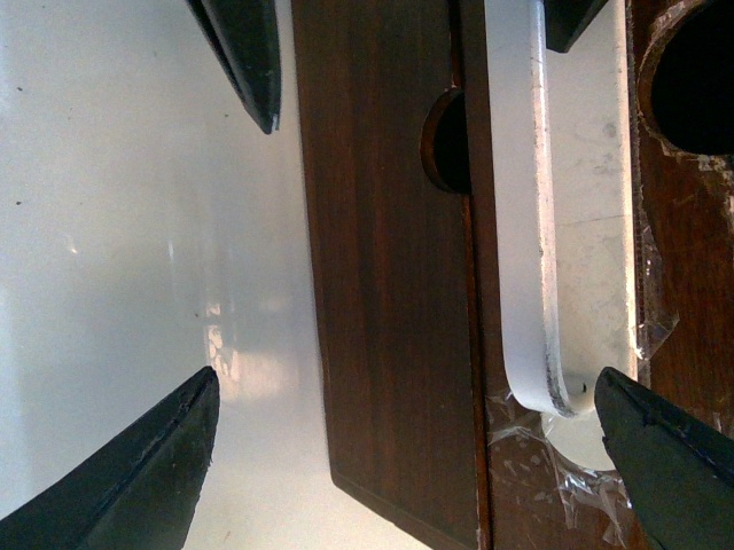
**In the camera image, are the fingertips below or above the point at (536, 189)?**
Below

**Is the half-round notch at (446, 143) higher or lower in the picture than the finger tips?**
Higher

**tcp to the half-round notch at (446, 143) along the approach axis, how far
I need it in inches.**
3.9

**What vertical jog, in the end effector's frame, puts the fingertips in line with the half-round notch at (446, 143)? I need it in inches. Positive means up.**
1.1

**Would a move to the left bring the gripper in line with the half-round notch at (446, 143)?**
Nope

